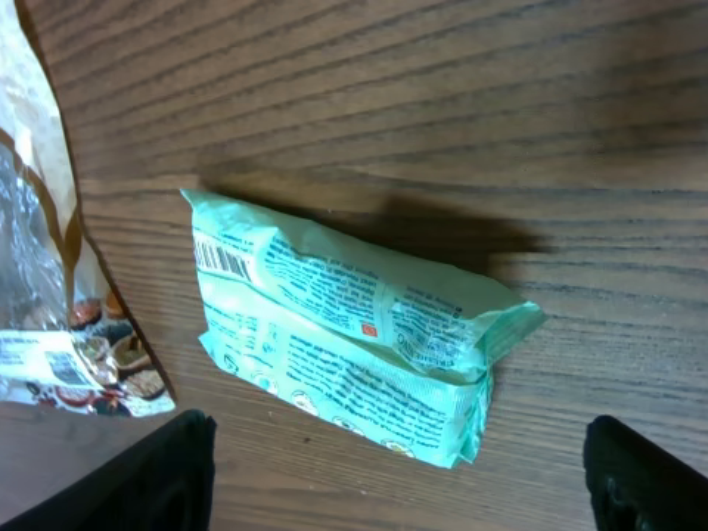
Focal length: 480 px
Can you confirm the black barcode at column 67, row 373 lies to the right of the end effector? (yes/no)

no

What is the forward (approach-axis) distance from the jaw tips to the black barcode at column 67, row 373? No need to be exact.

4 in

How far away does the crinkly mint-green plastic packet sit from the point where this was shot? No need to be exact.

6 in

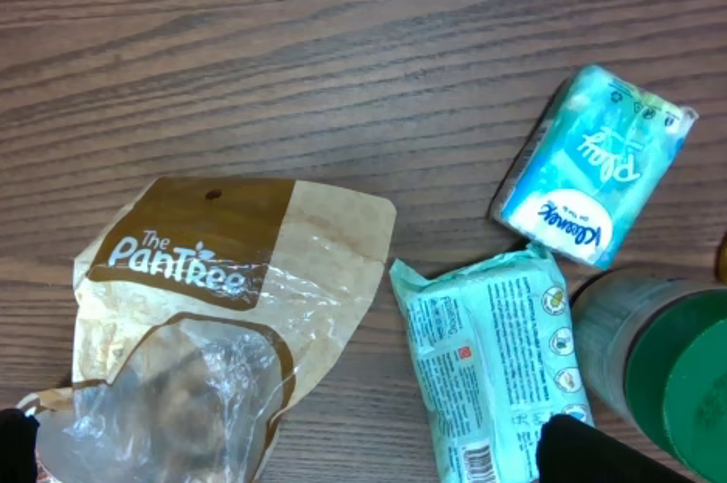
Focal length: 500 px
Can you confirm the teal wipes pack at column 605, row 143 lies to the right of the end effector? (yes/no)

yes

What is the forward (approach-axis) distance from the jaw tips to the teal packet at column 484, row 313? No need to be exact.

5 in

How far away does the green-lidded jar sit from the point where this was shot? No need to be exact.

6 in

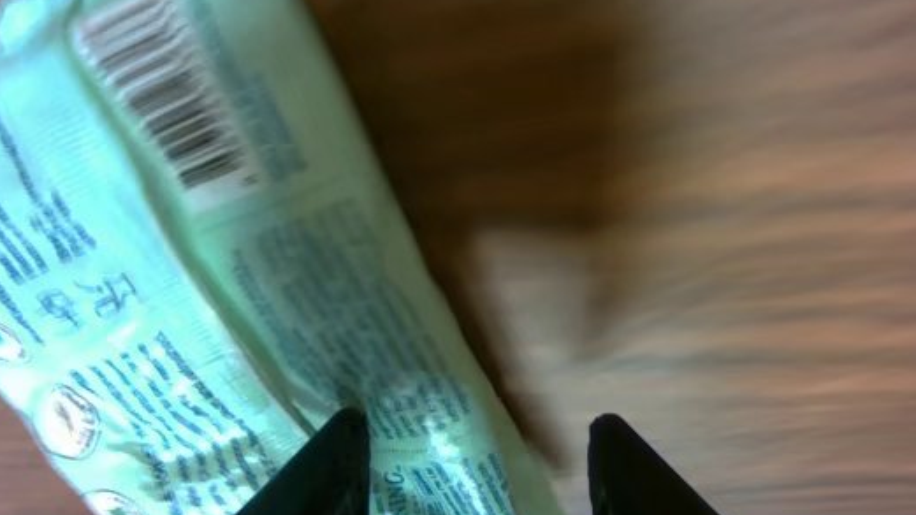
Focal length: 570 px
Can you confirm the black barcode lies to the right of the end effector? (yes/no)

no

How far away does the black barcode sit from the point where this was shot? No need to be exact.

3 in

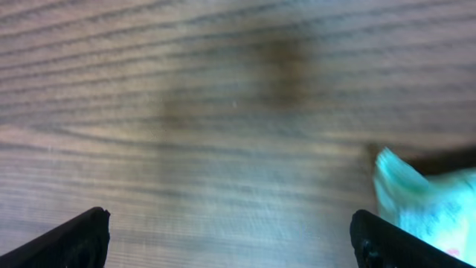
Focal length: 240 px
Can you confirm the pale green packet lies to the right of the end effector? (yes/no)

yes

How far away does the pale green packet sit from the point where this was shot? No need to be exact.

4 in

